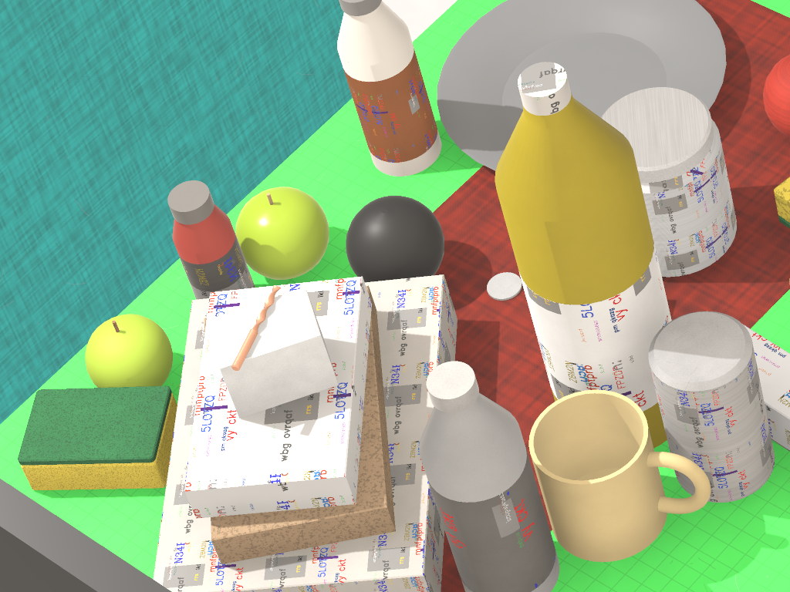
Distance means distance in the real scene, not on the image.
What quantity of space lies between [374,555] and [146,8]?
2.474 ft

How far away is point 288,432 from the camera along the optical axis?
1945mm

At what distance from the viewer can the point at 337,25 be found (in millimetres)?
2736

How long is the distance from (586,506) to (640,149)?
10.57 inches

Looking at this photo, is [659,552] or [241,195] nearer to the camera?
[659,552]

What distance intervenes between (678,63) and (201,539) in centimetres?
53.8

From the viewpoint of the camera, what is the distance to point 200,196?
82.42 inches

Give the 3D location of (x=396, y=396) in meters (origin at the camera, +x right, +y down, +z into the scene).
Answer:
(0.001, 0.067, 2.023)

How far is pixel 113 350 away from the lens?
2101 mm

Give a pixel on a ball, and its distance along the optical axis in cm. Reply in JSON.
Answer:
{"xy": [394, 240], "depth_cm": 210.2}

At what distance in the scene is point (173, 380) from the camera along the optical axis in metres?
2.144

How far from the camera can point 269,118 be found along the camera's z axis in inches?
107.01

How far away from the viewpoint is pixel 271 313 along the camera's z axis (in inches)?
76.65

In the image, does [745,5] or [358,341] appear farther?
[745,5]

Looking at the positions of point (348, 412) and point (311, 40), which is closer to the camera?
point (348, 412)

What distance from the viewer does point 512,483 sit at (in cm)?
186.1

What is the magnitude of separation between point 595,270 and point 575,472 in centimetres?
17.8

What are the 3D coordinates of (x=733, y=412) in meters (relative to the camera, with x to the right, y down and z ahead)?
(0.213, 0.073, 1.900)
